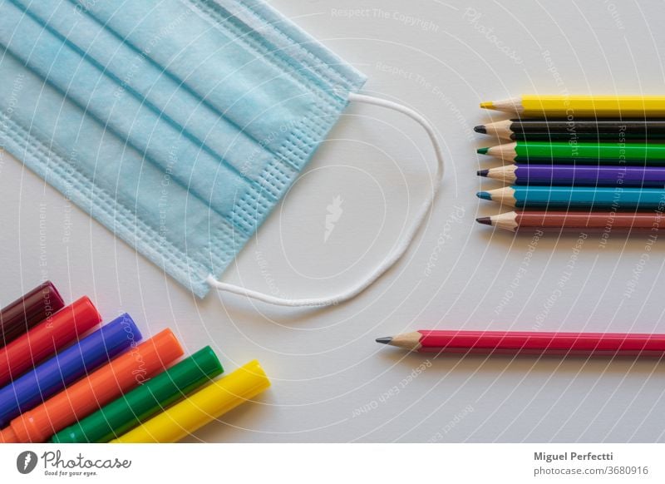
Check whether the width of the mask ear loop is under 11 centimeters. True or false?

True

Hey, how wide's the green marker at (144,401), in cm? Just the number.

1.0

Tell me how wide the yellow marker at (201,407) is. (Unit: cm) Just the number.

1.1

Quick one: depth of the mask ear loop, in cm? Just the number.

38.4

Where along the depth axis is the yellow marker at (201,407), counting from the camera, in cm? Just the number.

37.1

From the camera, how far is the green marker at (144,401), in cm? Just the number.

37.1

